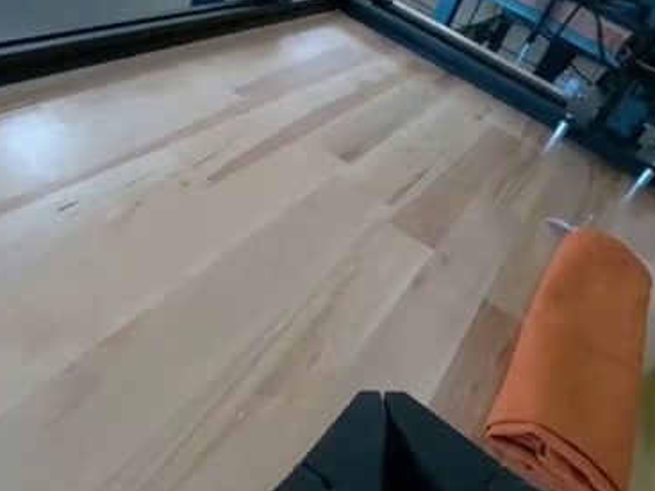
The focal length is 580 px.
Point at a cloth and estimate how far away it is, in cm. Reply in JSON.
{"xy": [568, 402], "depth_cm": 28.9}
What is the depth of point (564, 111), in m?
0.679
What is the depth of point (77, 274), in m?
0.274
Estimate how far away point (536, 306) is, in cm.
36.7
